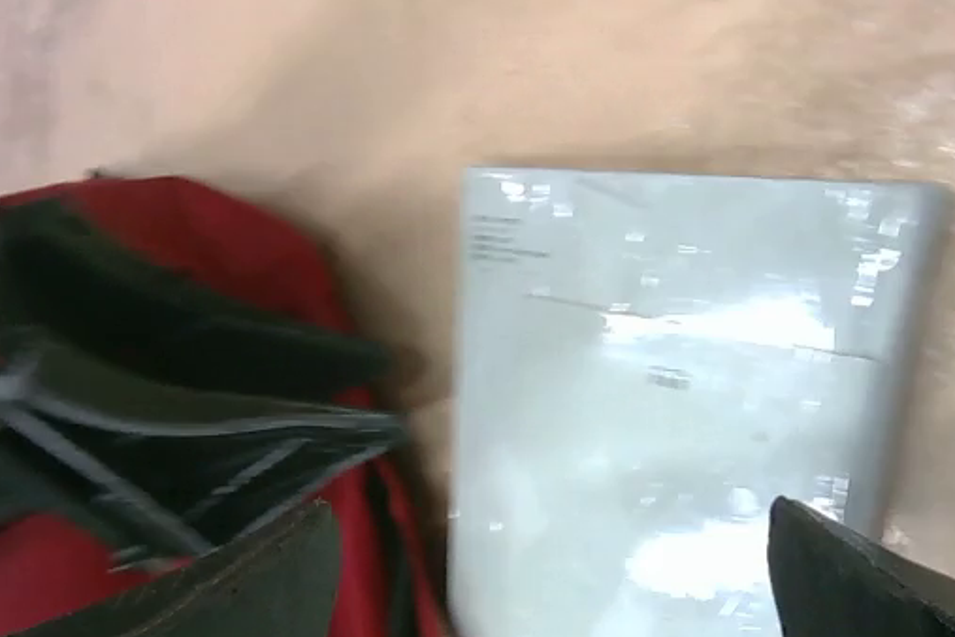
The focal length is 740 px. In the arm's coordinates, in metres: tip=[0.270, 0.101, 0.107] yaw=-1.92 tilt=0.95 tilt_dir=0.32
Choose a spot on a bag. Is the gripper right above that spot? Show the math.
Bag: at (34, 571)
Going straight down, the gripper lands at: (735, 452)
Offset right in the picture ≈ -0.205 m
Offset up in the picture ≈ -0.053 m
Picture right, in the arm's axes = (cos(yaw), sin(yaw)) = (cos(-1.92), sin(-1.92)) = (-0.342, -0.940)
Picture up, in the arm's axes = (-sin(yaw), cos(yaw)) = (0.940, -0.342)
Move = offset right × picture right + offset up × picture up = -0.205 × (-0.342, -0.940) + (-0.053) × (0.940, -0.342) = (0.020, 0.211) m
Goal = tip + move = (0.270, 0.101) + (0.020, 0.211) = (0.290, 0.312) m
Length of the move = √(0.020² + 0.211²) = 0.212 m
Lined up (within 0.02 m)? 0.212 ≥ 0.02, so no
